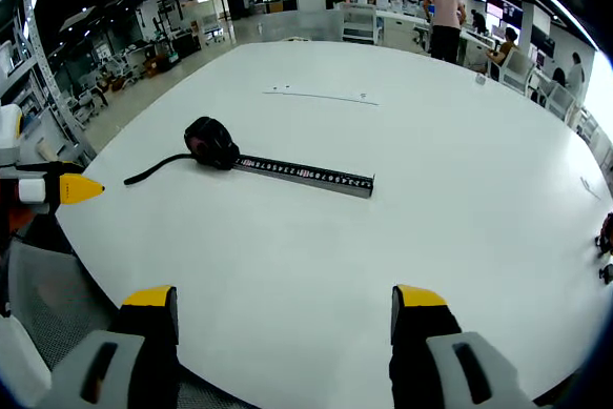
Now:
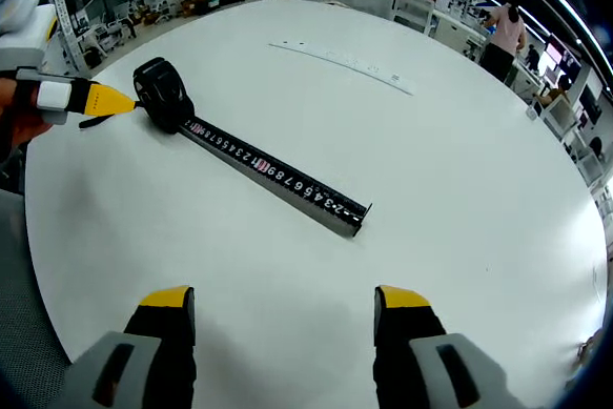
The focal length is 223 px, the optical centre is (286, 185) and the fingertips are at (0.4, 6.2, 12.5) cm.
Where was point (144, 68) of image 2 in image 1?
[198, 126]
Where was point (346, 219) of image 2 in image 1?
[363, 186]
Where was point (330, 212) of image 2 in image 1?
[353, 186]
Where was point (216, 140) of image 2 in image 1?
[266, 166]
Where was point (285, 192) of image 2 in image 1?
[322, 183]
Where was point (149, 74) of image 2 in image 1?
[206, 129]
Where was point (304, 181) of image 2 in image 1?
[333, 174]
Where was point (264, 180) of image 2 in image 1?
[308, 180]
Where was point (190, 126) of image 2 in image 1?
[241, 162]
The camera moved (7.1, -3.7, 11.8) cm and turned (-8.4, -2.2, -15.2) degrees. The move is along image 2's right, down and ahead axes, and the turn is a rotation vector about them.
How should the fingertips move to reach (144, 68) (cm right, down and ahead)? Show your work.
Match in image 1: (198, 126)
Lens distortion: too large to triangulate
Depth ≈ 19.3 cm
Right of the camera ≈ -16.5 cm
Down from the camera ≈ -13.4 cm
From the fingertips = (right, down, depth) − fingertips = (-16.5, -13.4, 19.3) − (0.4, 6.2, 12.5) = (-16.9, -19.6, 6.8) cm
Between the fingers? no
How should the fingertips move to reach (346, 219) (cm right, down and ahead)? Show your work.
Match in image 1: (363, 186)
Lens distortion: small
Corrected for the turn = (363, 186) rotated by (8.4, 2.2, 15.2) degrees = (374, 175)
Shift in y = 175 − 219 = -44 px
Pixels from centre = 175 − 185 = -10 px
Depth = (focal length × move down − pixels from centre × move ahead) ÷ shift = (223 × (-3.7) − (-10) × 11.8) ÷ (-44) = (-825.1 − (-118)) ÷ (-44) = -707.1 ÷ (-44) = 16.1 cm
Right of the camera ≈ 4.4 cm
Down from the camera ≈ 2.6 cm
From the fingertips = (right, down, depth) − fingertips = (4.4, 2.6, 16.1) − (0.4, 6.2, 12.5) = (4.0, -3.6, 3.6) cm
Between the fingers? no
